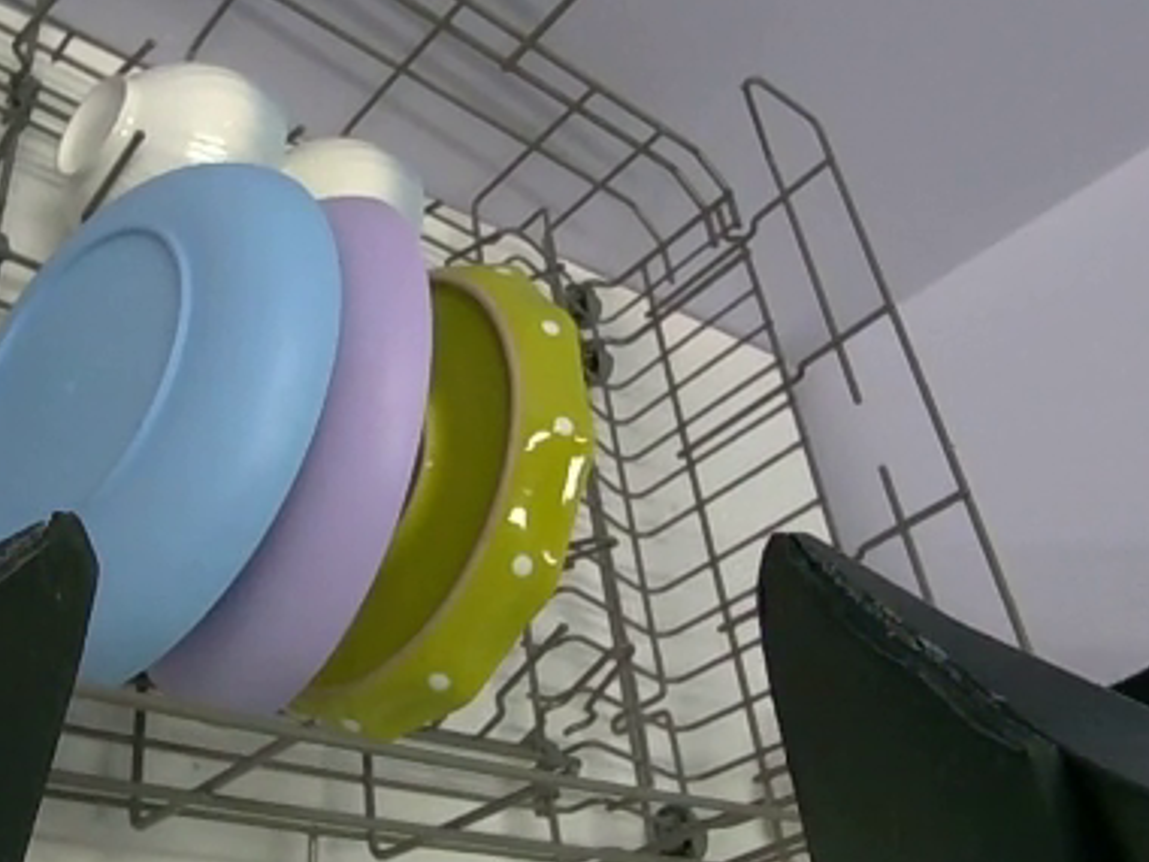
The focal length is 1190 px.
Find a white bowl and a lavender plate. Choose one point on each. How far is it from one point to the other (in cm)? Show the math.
White bowl: at (192, 110), depth ≈ 52.2 cm
Lavender plate: at (273, 630), depth ≈ 35.0 cm
Gap across the image ≈ 20.8 cm
Depth gap = 52.2 - 35.0 = 17.2 cm
Straight-line distance = sqrt(gap across the image^2 + depth gap^2) = sqrt(20.8^2 + 17.2^2) = 27.0 cm
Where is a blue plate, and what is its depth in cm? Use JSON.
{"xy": [146, 397], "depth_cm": 35.8}
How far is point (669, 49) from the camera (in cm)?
75.0
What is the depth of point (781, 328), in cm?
105.6
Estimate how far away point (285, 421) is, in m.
0.337
